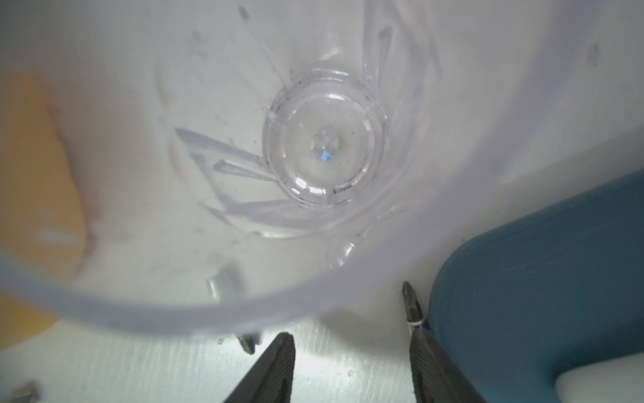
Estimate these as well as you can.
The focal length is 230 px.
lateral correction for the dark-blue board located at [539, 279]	Right
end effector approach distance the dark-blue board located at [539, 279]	0.019 metres
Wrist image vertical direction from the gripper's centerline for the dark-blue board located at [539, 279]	Up
